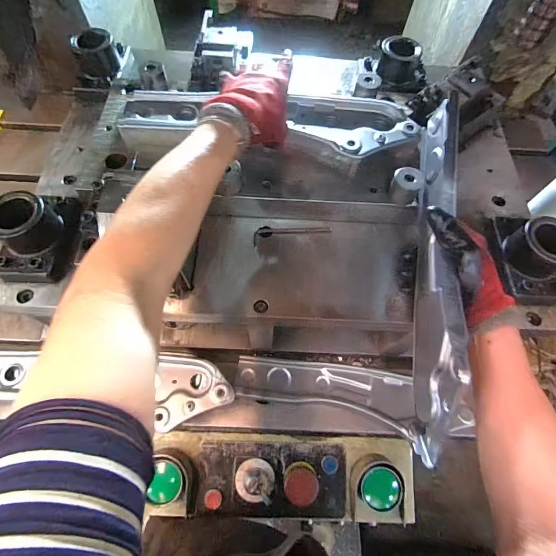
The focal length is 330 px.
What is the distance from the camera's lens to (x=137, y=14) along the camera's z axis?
3.384 ft

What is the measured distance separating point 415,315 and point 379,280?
67 mm

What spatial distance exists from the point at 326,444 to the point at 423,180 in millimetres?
470

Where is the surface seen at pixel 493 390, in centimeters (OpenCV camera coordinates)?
(22.3, 11.6, 34.3)

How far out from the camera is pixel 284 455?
1.933ft

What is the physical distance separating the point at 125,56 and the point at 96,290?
0.598 meters

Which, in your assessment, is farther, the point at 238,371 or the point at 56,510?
the point at 238,371

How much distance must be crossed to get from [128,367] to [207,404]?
1.123 ft

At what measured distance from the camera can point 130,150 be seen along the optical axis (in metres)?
0.508

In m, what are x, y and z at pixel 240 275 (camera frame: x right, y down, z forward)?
(-0.053, -0.004, 0.471)

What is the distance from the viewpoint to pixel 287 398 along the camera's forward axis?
61.3 cm

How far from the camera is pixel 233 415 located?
0.598 m

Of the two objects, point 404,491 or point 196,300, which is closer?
point 196,300

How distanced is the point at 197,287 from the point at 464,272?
331 mm

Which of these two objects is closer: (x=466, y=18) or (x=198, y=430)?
(x=198, y=430)

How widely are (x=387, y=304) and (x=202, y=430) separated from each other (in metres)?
0.402

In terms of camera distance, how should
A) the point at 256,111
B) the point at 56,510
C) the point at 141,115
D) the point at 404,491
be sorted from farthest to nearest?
1. the point at 404,491
2. the point at 141,115
3. the point at 256,111
4. the point at 56,510

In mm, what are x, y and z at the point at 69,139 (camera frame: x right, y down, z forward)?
(-354, -235, 562)

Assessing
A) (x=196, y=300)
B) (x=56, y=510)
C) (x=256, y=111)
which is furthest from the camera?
(x=196, y=300)

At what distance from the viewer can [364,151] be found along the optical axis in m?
0.480

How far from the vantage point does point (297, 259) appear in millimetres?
482

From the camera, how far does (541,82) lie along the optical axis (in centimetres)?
87.8

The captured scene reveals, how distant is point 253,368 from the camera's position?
0.623 m
